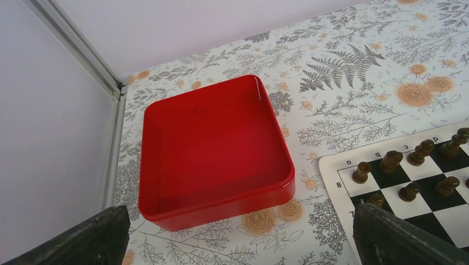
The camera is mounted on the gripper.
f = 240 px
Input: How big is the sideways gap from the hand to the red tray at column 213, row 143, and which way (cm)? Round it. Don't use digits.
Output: Left: four centimetres.
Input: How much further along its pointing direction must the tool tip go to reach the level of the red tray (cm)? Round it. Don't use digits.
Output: Twenty-five centimetres.
